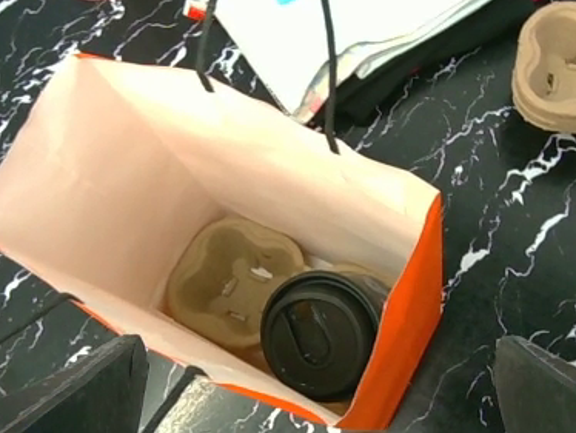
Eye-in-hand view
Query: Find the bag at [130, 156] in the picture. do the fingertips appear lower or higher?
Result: lower
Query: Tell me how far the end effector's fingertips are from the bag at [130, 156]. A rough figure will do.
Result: 0.28m
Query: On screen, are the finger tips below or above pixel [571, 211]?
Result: below
